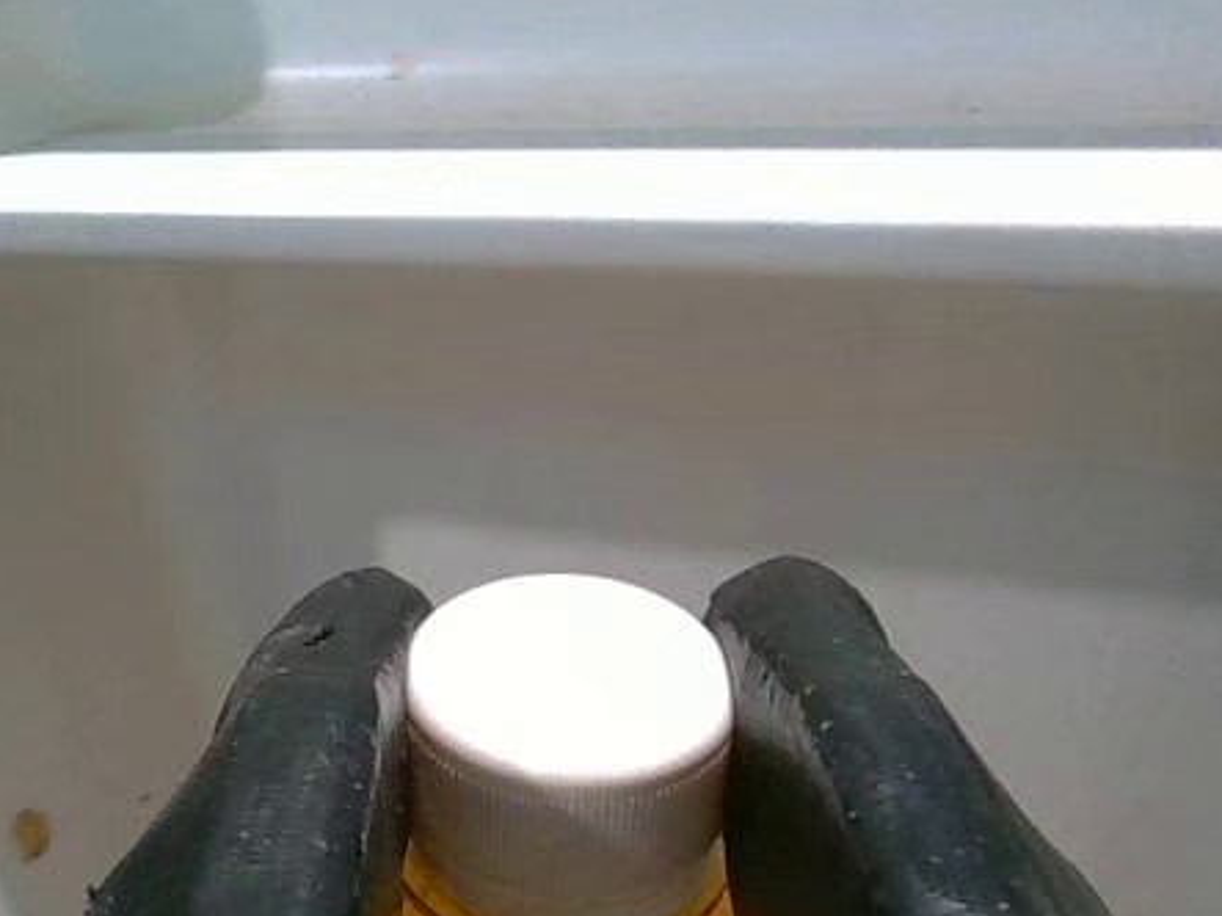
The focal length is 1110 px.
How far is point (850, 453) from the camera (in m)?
0.20
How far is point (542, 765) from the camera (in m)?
0.08
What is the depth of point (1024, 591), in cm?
19.7
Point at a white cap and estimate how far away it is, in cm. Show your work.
Pixel: (569, 696)
Endpoints: (415, 758), (724, 758)
Size in pixels = 724 - 415 = 309 px
True size ≈ 2.2 cm
Distance = focal length · true size / size in pixels = 1110 · 2.2 / 309 = 7.9 cm
